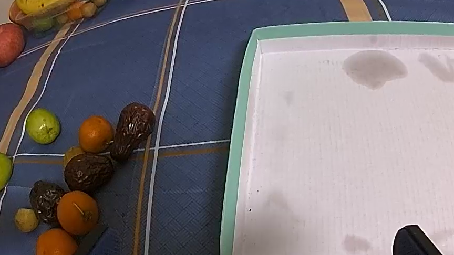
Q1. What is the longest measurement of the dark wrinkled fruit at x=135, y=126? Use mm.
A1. 54

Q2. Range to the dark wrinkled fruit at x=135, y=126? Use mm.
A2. 267

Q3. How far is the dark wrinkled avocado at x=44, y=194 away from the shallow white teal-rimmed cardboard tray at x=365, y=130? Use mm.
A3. 275

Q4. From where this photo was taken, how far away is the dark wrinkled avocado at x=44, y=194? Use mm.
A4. 232

